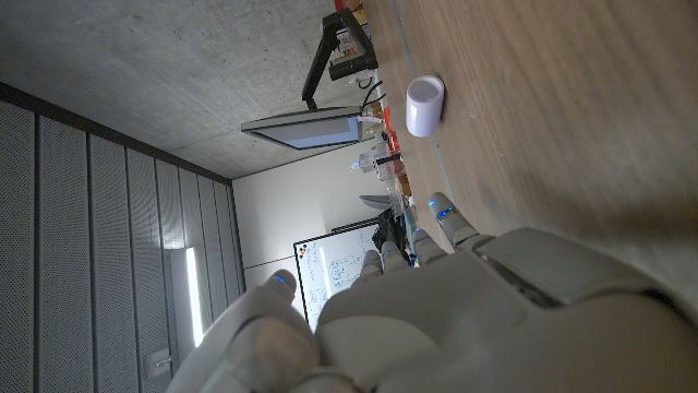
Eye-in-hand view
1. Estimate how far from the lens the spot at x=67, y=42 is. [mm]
979 mm
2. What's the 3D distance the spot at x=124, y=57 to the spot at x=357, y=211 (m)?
1.769 m
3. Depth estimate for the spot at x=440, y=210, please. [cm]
13.7 cm
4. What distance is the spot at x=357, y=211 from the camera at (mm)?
2329 mm
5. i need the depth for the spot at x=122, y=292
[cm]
133.8 cm
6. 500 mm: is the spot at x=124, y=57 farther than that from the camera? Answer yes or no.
Yes
